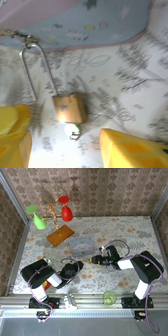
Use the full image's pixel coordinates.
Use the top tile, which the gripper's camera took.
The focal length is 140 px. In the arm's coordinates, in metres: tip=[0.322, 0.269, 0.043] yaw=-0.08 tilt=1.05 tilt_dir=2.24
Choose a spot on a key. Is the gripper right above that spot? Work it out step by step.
Key: pixel (71, 131)
Going straight down, the gripper lands at: (93, 132)
Gap right in the picture ≈ -0.024 m
Gap up in the picture ≈ -0.001 m
Picture right, in the arm's axes = (cos(yaw), sin(yaw)) = (cos(-0.08), sin(-0.08)) = (0.997, -0.080)
Picture up, in the arm's axes = (-sin(yaw), cos(yaw)) = (0.080, 0.997)
Move = gap right * picture right + gap up * picture up = -0.024 * (0.997, -0.080) + (-0.001) * (0.080, 0.997) = (-0.024, 0.001) m
New position = tip + move = (0.322, 0.269) + (-0.024, 0.001) = (0.298, 0.270) m
Length of the move = sqrt((-0.024)^2 + 0.001^2) = 0.024 m
Lined up (within 0.02 m)? 0.024 >= 0.02, so no
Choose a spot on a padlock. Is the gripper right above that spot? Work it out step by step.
Padlock: pixel (69, 107)
Going straight down, the gripper lands at: (93, 132)
Gap right in the picture ≈ -0.011 m
Gap up in the picture ≈ 0.020 m
Picture right, in the arm's axes = (cos(yaw), sin(yaw)) = (cos(-0.08), sin(-0.08)) = (0.997, -0.080)
Picture up, in the arm's axes = (-sin(yaw), cos(yaw)) = (0.080, 0.997)
Move = gap right * picture right + gap up * picture up = -0.011 * (0.997, -0.080) + 0.020 * (0.080, 0.997) = (-0.009, 0.021) m
New position = tip + move = (0.322, 0.269) + (-0.009, 0.021) = (0.313, 0.290) m
Length of the move = sqrt((-0.009)^2 + 0.021^2) = 0.023 m
Lined up (within 0.02 m)? 0.023 >= 0.02, so no
